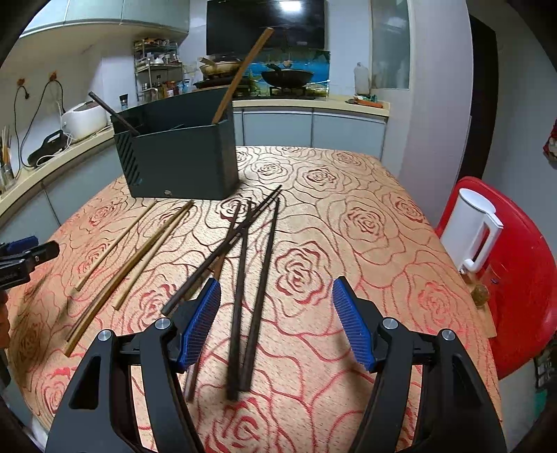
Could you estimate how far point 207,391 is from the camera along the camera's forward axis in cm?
10.8

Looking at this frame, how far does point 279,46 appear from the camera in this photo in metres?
1.054

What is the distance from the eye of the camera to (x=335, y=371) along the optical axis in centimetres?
12.1

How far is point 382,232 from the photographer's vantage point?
0.244m

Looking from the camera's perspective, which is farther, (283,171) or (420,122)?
(420,122)

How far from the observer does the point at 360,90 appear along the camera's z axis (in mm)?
1160

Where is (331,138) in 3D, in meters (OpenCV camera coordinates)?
(0.279, -0.457, 1.002)

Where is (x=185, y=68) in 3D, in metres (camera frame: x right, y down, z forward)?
(-0.750, -1.316, 1.273)

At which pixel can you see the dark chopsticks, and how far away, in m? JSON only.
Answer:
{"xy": [261, 287], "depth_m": 0.182}

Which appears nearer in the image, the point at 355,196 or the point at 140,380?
the point at 140,380

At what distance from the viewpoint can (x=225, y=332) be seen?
0.148 meters

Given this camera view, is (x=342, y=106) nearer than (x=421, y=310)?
No

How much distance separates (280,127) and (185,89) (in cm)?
92.8

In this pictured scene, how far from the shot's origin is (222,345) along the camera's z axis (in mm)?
139

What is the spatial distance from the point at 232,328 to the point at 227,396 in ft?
0.181

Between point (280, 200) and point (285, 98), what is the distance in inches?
35.99

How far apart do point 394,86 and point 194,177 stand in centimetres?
104.0

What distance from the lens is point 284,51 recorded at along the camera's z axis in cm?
115.1
